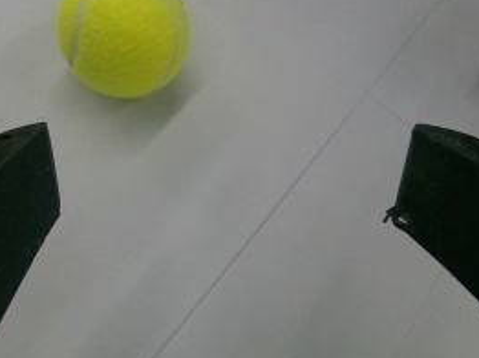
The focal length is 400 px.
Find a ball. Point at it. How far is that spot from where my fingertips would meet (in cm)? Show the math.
Where the fingertips would meet: at (220, 160), depth ≈ 10.8 cm
Ball: at (123, 30), depth ≈ 17.6 cm
Ahead = object depth − fingertip depth = 17.6 − 10.8 = 6.8 cm
Right of the fingertips ≈ -4.0 cm
Down from the fingertips ≈ -6.1 cm
Distance = √(ahead² + right² + down²) = √(6.8² + (-4.0)² + (-6.1)²) = 10.0 cm
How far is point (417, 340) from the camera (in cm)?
20.3
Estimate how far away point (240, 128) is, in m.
0.23
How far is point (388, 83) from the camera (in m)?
0.26
